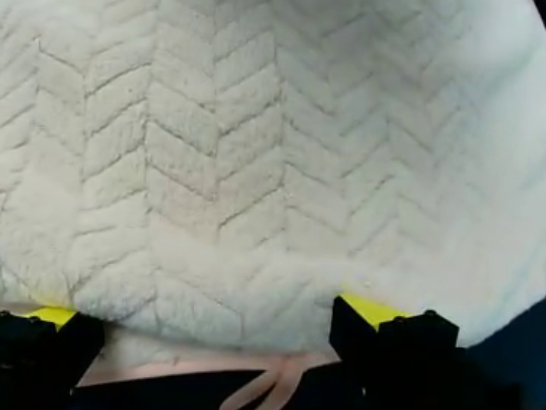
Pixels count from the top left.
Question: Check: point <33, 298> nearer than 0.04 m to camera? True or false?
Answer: false

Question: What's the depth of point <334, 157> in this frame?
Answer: 0.125 m, roughly.

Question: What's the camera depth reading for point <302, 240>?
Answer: Around 0.118 m.

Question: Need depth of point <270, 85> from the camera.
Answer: The camera is 0.119 m from point <270, 85>.

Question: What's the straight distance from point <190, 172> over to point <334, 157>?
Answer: It's about 0.057 m.

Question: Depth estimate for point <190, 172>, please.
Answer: I'd say 0.108 m.

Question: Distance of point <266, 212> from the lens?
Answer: The depth is 0.115 m.

